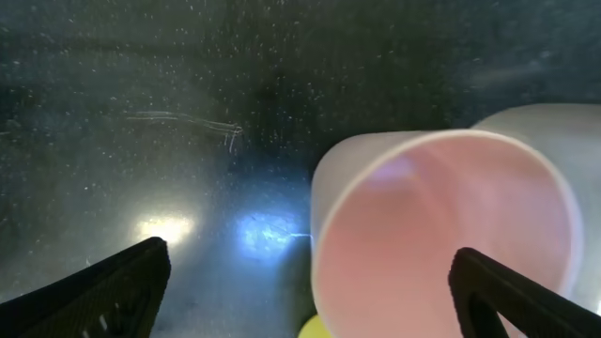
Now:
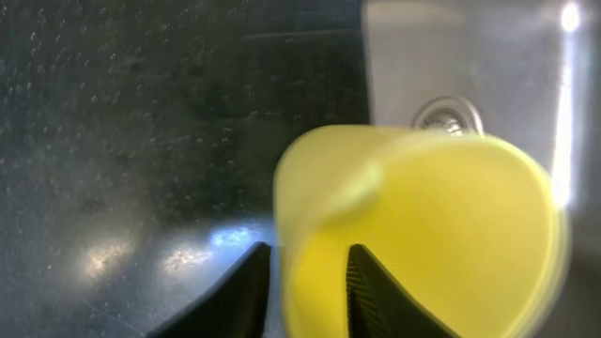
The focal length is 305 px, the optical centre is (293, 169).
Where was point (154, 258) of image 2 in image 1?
out of view
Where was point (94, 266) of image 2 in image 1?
out of view
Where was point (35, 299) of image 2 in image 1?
out of view
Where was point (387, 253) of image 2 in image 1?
out of view
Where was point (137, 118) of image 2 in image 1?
[202, 278]
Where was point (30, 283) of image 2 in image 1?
out of view
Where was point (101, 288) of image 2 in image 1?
out of view
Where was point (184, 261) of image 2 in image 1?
out of view
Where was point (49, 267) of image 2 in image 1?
out of view
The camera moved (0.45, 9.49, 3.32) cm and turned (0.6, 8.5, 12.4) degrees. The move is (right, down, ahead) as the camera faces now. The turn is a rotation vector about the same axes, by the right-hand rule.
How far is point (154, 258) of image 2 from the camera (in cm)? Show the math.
In image 1: out of view, so can't triangulate
Estimated depth ≈ 13.4 cm
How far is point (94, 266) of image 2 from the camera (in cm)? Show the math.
In image 1: out of view, so can't triangulate
Estimated depth ≈ 12.8 cm
